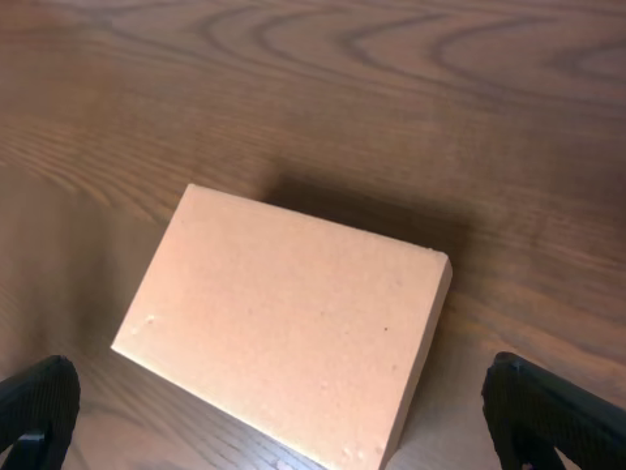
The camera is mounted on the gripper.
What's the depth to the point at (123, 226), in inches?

About 18.1 inches.

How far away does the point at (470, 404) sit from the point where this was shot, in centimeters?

31.3 centimeters from the camera.

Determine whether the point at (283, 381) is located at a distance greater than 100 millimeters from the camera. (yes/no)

Yes

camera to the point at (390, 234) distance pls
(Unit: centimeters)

Depth: 36.7 centimeters.

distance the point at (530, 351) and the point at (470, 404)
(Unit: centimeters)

I get 5.6 centimeters.

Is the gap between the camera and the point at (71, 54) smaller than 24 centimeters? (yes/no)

No

